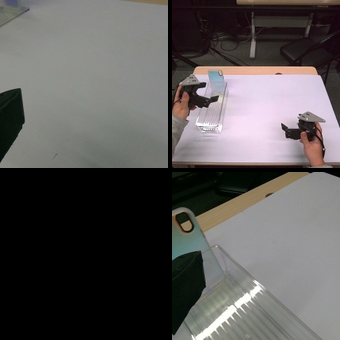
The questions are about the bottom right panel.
Give me the range from the camera to the rack at (253, 311). Round it.
=> 10 inches
depth from camera for the point at (307, 292)
Round it.
=> 11 inches
From the camera, how far is the point at (321, 277)? Round it.
=> 11 inches
Quick one: depth of the point at (198, 185)? Round it.
=> 71 inches
Determine whether the point at (298, 184) or the point at (222, 305) is closer to the camera.
=> The point at (222, 305)
